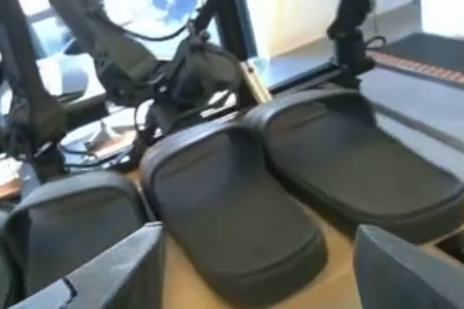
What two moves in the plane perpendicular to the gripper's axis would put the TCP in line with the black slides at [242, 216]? 0.6 cm to the right, then 8.1 cm down.
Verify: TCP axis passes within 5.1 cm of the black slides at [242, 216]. No.
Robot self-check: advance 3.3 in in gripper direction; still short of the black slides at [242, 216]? Yes.
